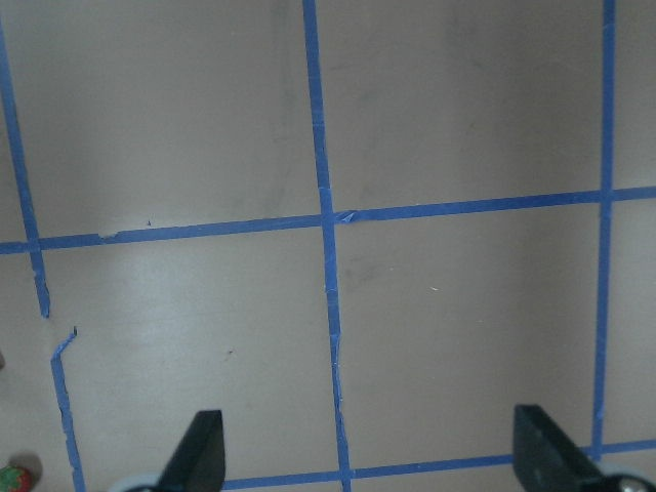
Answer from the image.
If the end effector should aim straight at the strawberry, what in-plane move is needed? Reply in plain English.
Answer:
Move 28.8 centimetres to the left and 16.7 centimetres down to align with the strawberry.
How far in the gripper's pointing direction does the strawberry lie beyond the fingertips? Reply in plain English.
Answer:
The strawberry: 23.0 centimetres.
